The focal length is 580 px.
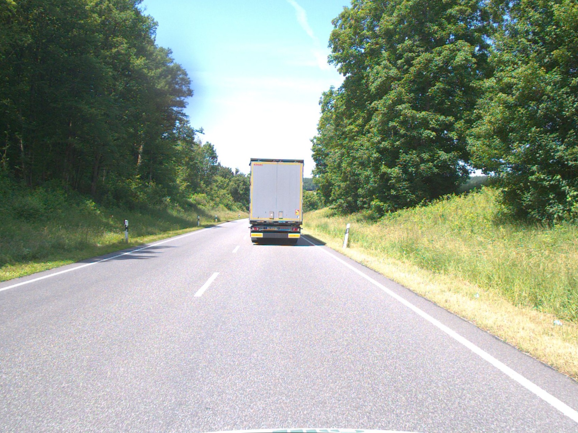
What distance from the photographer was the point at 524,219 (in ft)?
67.8

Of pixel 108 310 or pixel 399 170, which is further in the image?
pixel 399 170

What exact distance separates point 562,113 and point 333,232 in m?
25.2

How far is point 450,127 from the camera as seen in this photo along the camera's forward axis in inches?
1434

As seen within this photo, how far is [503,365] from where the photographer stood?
6029mm

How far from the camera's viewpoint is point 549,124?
19.4 m

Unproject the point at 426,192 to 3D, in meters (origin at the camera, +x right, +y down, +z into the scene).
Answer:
(8.74, -1.43, 36.97)

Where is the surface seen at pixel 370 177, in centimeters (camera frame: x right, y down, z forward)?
(600, -272, 4281)

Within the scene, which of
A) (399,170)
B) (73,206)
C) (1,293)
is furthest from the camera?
(73,206)

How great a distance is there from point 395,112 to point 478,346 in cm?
3329

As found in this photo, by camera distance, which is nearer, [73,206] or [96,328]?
[96,328]

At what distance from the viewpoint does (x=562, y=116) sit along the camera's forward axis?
17.8m

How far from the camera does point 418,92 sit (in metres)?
38.9

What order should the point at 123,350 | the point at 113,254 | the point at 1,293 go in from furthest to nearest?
the point at 113,254
the point at 1,293
the point at 123,350

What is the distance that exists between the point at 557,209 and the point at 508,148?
322 centimetres

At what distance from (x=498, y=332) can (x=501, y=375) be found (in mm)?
2125

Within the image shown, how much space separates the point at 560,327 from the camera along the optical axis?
8004 millimetres

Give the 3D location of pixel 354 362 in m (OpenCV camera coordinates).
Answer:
(0.68, 1.44, 6.07)

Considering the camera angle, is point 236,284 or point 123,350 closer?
point 123,350

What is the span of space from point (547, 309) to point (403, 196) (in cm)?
2733

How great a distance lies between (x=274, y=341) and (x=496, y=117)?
15033 mm

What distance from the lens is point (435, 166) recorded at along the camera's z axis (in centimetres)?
3809

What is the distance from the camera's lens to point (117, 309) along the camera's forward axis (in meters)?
9.20
